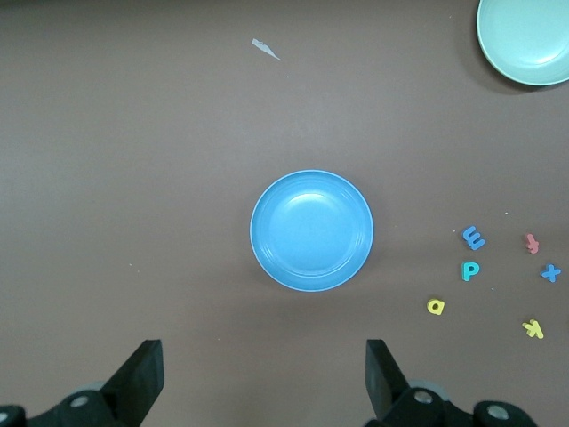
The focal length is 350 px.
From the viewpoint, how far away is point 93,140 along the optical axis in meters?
0.582

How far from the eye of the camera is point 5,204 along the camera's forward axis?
0.601m

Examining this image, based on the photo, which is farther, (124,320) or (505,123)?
(124,320)

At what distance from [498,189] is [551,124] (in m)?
0.127

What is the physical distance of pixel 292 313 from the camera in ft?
1.950

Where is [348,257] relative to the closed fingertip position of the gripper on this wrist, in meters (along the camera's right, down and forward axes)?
(0.112, 0.004, 0.404)

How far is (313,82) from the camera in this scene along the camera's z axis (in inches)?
21.90

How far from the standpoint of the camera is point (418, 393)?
106 millimetres

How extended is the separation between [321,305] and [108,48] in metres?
0.559

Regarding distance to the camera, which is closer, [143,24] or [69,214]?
[143,24]

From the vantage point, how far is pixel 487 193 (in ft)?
1.836

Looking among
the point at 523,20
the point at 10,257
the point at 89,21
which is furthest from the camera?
the point at 10,257

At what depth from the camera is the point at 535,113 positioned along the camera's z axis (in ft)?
1.783

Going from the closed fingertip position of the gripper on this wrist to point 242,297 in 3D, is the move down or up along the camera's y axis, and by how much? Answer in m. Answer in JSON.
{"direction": "down", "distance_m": 0.076}

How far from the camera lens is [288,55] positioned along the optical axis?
554 millimetres

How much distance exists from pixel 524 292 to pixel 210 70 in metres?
0.640

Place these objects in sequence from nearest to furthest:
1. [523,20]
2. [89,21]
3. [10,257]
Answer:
[523,20], [89,21], [10,257]

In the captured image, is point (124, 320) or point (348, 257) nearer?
point (348, 257)

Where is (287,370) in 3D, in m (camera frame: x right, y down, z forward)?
(0.001, 0.269, 0.604)

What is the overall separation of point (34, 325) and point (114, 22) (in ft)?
1.797

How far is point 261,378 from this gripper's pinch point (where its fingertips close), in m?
0.498

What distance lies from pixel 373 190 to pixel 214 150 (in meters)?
0.272

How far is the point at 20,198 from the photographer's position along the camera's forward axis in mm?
598

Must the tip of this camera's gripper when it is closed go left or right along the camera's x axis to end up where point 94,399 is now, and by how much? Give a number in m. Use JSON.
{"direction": "left", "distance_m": 0.048}

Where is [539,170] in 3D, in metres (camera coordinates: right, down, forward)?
(0.407, -0.076, 0.552)

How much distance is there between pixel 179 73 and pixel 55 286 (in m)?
0.434

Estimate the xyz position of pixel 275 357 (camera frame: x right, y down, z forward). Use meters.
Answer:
(-0.021, 0.245, 0.603)
